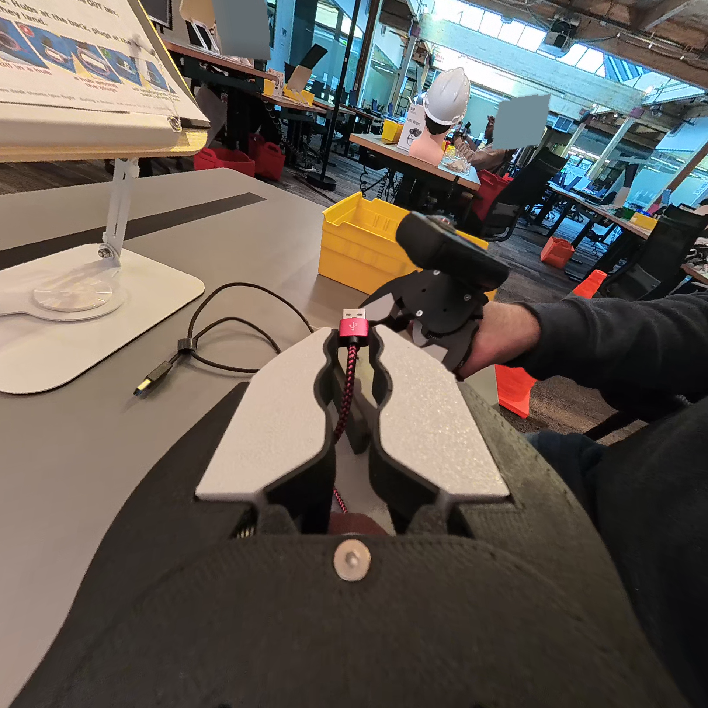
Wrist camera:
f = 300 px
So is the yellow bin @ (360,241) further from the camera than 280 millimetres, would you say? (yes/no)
yes
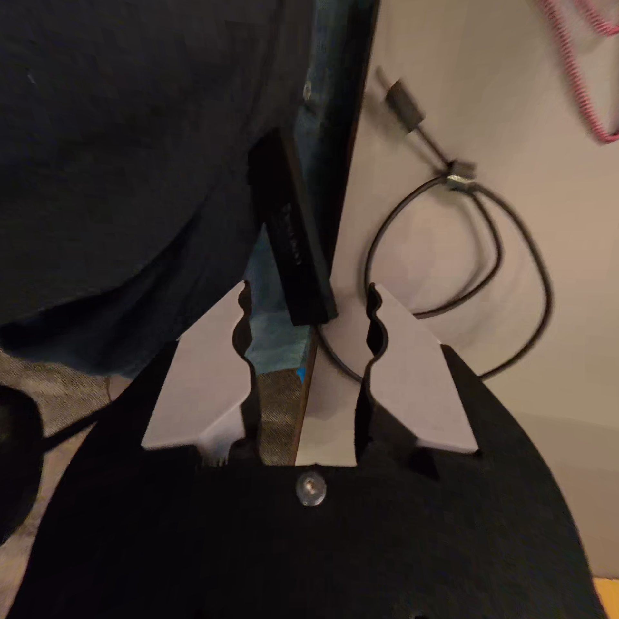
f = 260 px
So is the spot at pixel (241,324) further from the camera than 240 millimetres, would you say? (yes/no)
no
